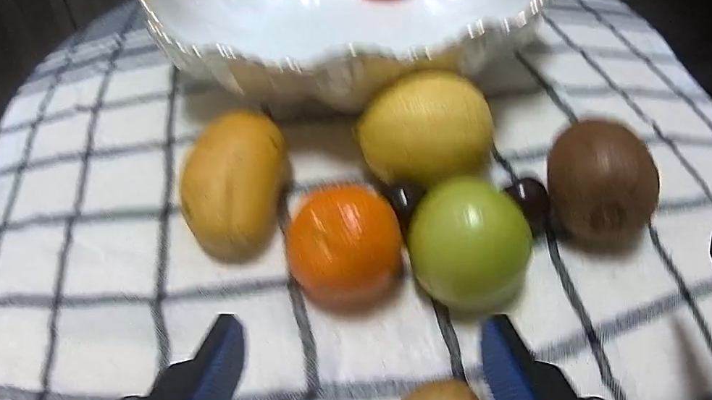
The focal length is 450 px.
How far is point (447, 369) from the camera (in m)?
0.159
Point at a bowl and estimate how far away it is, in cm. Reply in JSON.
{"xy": [223, 20], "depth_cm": 31.1}
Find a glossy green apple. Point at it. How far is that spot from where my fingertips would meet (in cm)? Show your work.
Where the fingertips would meet: at (361, 323), depth ≈ 13.1 cm
Glossy green apple: at (469, 242), depth ≈ 15.0 cm
Forward = object depth - fingertip depth = 15.0 - 13.1 = 1.9 cm
Right of the fingertips ≈ 3.7 cm
Down from the fingertips ≈ -2.3 cm
Straight-line distance = sqrt(forward^2 + right^2 + down^2) = sqrt(1.9^2 + 3.7^2 + (-2.3)^2) = 4.8 cm
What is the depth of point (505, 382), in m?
0.095
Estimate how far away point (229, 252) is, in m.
0.188
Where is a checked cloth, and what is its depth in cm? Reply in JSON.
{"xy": [93, 367], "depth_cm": 15.8}
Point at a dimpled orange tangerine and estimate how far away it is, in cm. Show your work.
Location: (344, 246)
Opposite edges: (285, 248), (403, 248)
Apparent size = 403 - 285 = 118 px
Physical size ≈ 4.4 cm
Distance = focal length * physical size / apparent size = 450 * 4.4 / 118 = 16.8 cm
